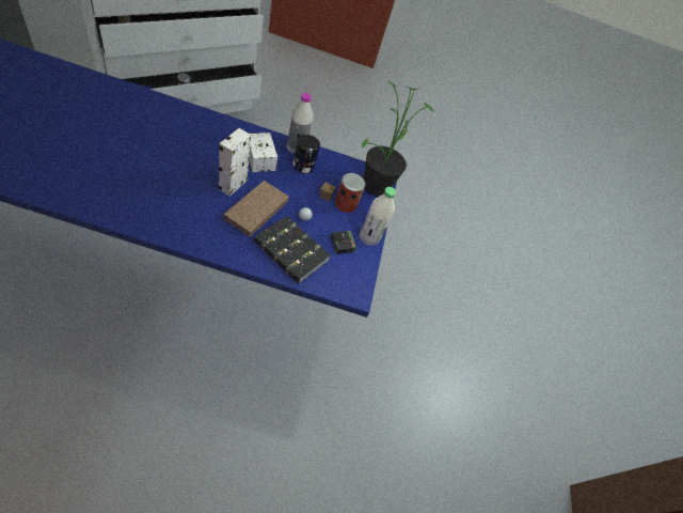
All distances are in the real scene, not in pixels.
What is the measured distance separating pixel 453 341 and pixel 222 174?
4.489 feet

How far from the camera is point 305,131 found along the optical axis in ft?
4.823

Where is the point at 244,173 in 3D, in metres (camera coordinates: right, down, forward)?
(-0.296, -0.254, 1.377)

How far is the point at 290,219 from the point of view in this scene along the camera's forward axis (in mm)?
1338

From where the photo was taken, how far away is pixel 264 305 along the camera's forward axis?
2022mm

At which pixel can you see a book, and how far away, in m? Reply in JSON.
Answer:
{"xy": [291, 249], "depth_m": 1.277}

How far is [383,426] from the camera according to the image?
183.2cm

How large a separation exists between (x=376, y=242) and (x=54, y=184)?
92.6 cm

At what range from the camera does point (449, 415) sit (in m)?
1.925

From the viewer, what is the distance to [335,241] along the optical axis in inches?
52.44

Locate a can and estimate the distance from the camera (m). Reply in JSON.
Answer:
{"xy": [349, 192], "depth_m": 1.361}

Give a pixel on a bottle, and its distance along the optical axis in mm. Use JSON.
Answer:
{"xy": [300, 121], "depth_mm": 1430}

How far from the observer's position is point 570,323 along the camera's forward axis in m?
2.370

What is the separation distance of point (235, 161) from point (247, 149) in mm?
56

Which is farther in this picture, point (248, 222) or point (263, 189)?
point (263, 189)

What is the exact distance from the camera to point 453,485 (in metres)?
1.762

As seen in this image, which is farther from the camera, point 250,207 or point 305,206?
point 305,206

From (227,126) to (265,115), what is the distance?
128.7 cm

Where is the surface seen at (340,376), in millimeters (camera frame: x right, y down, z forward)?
(-2, 511, 1912)

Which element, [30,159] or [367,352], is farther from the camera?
[367,352]
